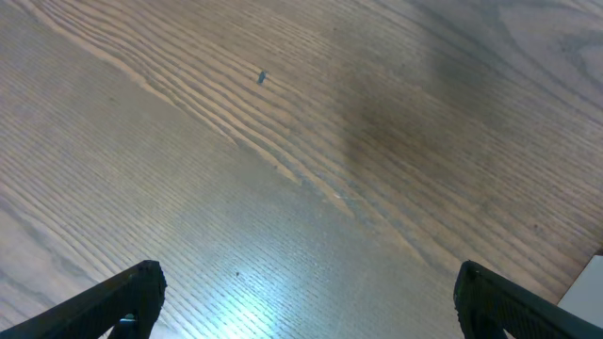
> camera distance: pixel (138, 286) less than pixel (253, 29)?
yes
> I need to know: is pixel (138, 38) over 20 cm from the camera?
yes
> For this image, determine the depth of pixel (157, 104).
32.6 cm
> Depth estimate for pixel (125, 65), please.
33.7 cm
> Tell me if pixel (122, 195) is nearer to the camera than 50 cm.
yes
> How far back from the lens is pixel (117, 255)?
30.5 cm
